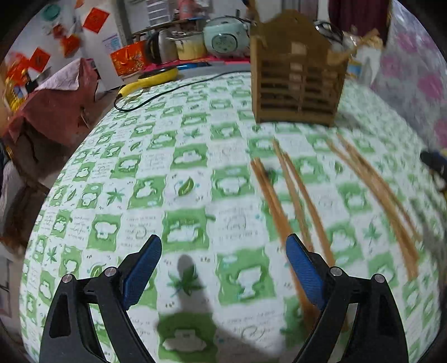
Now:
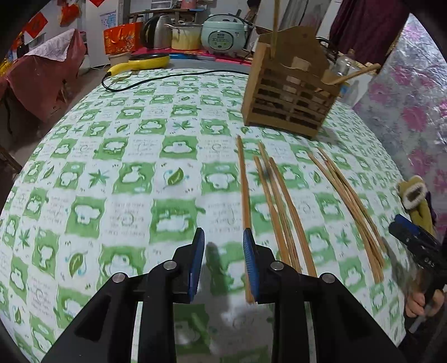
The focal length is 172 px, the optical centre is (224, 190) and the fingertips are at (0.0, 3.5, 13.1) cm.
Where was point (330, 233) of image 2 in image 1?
[356, 227]
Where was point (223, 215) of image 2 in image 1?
[234, 221]
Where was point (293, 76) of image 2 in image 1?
[294, 62]
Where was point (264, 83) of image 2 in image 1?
[266, 76]
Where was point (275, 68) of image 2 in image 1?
[271, 58]
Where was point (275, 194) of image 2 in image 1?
[291, 191]
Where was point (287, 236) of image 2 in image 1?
[304, 237]
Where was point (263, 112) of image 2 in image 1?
[273, 107]
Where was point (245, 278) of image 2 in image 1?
[257, 286]
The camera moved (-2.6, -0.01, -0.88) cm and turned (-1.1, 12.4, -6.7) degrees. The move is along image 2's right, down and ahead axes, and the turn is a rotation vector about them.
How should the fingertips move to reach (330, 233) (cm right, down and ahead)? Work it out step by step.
In image 1: (356, 227)
Lens distortion: too large to triangulate
Estimated depth ≈ 16.9 cm
Right of the camera ≈ 12.4 cm
Down from the camera ≈ 5.0 cm
Offset = (right, down, depth) − fingertips = (12.4, 5.0, 16.9) − (0.0, 3.5, 13.1) = (12.4, 1.5, 3.8) cm
Is that point where the fingertips would close? no
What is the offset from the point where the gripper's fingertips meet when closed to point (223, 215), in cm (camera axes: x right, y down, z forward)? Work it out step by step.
In image 1: (234, 221)
Lens distortion: small
With the camera's turn undone = (234, 221) rotated by (1.1, -12.4, 6.7) degrees = (193, 217)
Shift in x = 193 − 223 = -30 px
Pixels from centre = 193 − 224 = -31 px
Depth = (focal length × move right − pixels from centre × move ahead) ÷ shift = (172 × (-2.6) − (-31) × (-0.88)) ÷ (-30) = (-447.2 − 27.28) ÷ (-30) = -474.48 ÷ (-30) = 15.8 cm
Right of the camera = (x − centre x) × depth ÷ focal length = (223 − 224) × 15.8 ÷ 172 = -0.1 cm
Down from the camera = (y − centre y) × depth ÷ focal length = (215 − 190) × 15.8 ÷ 172 = 2.3 cm
Offset = (right, down, depth) − fingertips = (-0.1, 2.3, 15.8) − (0.0, 3.5, 13.1) = (-0.1, -1.2, 2.7) cm
Is that point where the fingertips would close? no
